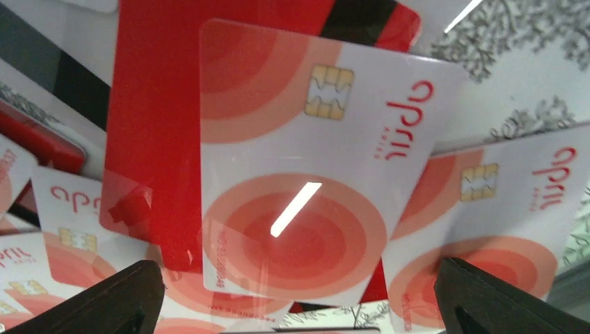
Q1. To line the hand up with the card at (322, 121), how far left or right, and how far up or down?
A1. right 0.2 inches / up 2.1 inches

